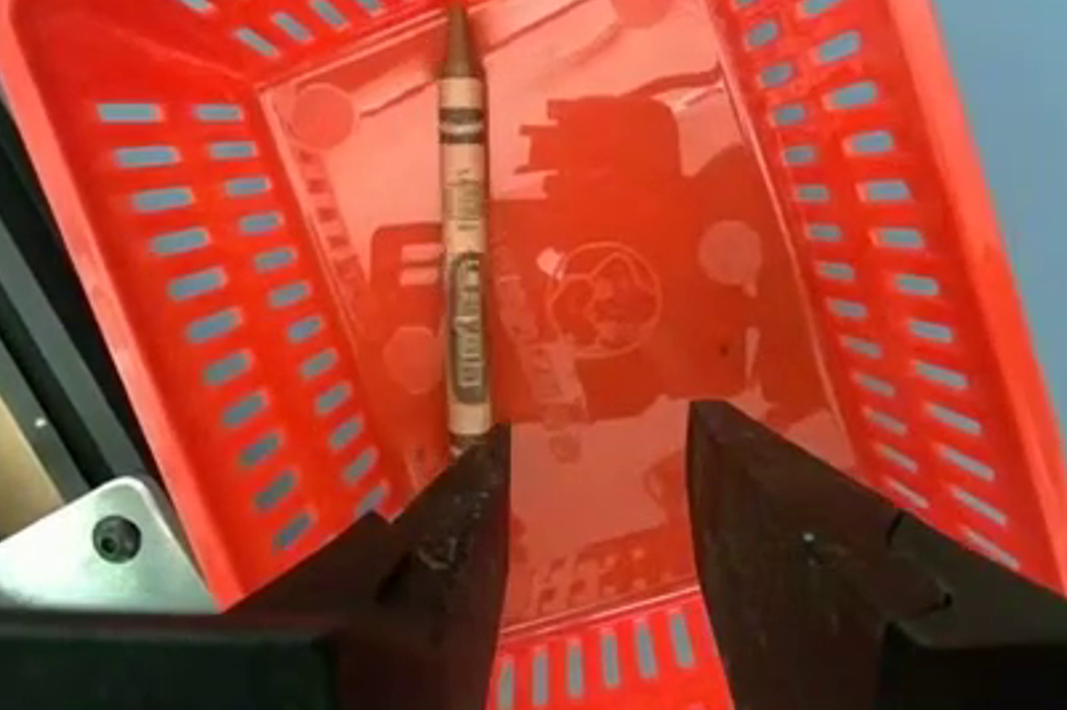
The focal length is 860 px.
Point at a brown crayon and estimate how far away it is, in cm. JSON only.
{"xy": [464, 126], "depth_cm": 15.5}
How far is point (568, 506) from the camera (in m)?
0.171
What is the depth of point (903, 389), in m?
0.133
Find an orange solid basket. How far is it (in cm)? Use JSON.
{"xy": [746, 253], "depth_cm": 16.0}
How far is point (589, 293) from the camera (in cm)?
16.4
